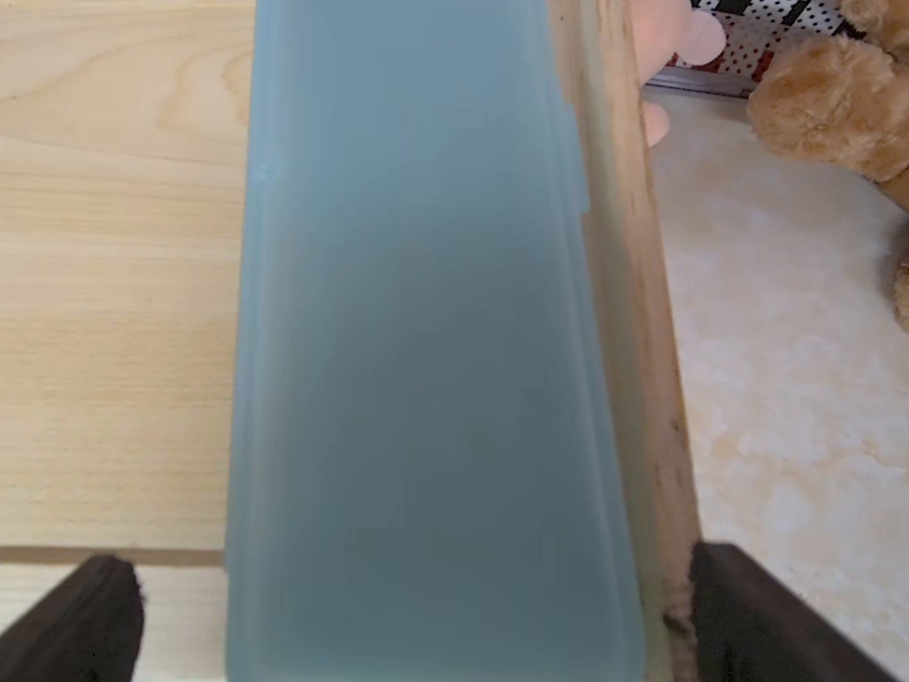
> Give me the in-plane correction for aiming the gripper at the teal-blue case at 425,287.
0.1 inches to the right and 0.9 inches up, then it's aligned.
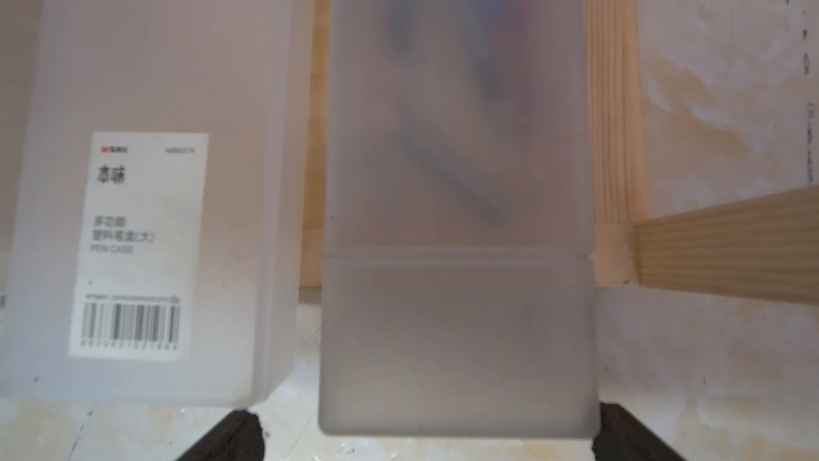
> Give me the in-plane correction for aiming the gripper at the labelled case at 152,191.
3.0 inches to the left and 2.0 inches up, then it's aligned.
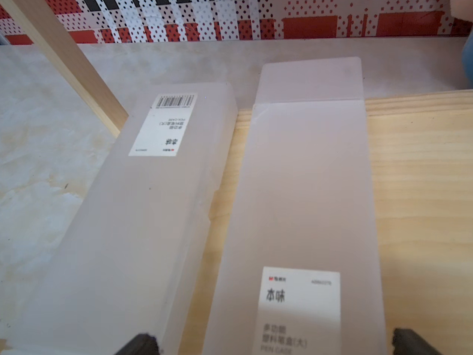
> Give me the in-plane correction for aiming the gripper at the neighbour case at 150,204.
2.8 inches to the left and 1.0 inches up, then it's aligned.
